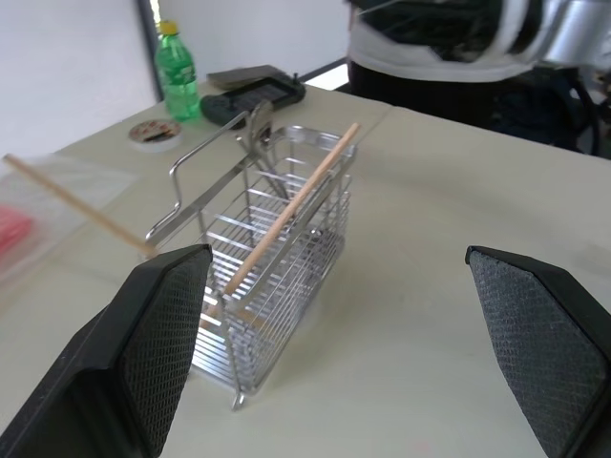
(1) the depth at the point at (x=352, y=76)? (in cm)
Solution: 93
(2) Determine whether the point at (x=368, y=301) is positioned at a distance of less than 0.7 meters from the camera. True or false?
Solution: True
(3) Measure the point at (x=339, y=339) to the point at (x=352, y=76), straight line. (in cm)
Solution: 76
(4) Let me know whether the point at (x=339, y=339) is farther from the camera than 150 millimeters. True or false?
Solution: True
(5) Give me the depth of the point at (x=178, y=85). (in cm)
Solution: 63
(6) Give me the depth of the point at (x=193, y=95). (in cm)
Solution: 66
